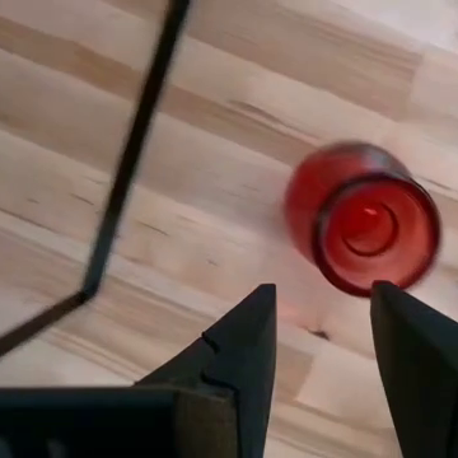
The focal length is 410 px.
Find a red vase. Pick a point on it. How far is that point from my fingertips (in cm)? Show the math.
Where the fingertips would meet: at (326, 300), depth ≈ 10.9 cm
Red vase: at (360, 211), depth ≈ 14.3 cm
Forward = object depth − fingertip depth = 14.3 − 10.9 = 3.4 cm
Right of the fingertips ≈ 1.5 cm
Down from the fingertips ≈ -2.5 cm
Distance = √(forward² + right² + down²) = √(3.4² + 1.5² + (-2.5)²) = 4.5 cm
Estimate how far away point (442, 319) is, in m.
0.081
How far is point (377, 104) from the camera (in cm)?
22.8
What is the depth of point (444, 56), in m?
0.222
